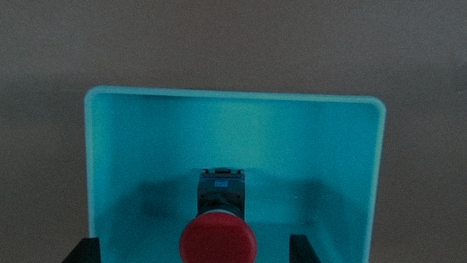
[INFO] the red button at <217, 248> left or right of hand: Right
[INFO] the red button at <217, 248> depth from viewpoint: 159 mm
